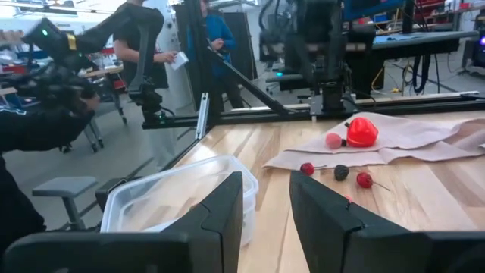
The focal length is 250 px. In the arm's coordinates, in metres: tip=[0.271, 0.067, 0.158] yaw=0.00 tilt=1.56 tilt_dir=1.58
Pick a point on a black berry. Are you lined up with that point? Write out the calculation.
Black berry: pixel (341, 171)
Where the gripper would land if lowered straight down: below the image
Gap right in the image ~ 0.139 m
Gap up in the image ~ 0.272 m
Image right, in the arm's axes = (cos(yaw), sin(yaw)) = (cos(0.00), sin(0.00)) = (1.000, 0.000)
Image up, in the arm's axes = (-sin(yaw), cos(yaw)) = (0.000, 1.000)
Move = gap right * image right + gap up * image up = 0.139 * (1.000, 0.000) + 0.272 * (0.000, 1.000) = (0.139, 0.272) m
Target = tip + move = (0.271, 0.067) + (0.139, 0.272) = (0.410, 0.339) m
Distance to move = sqrt(0.139**2 + 0.272**2) = 0.305 m
Lined up (within 0.02 m)? 0.305 >= 0.02, so no
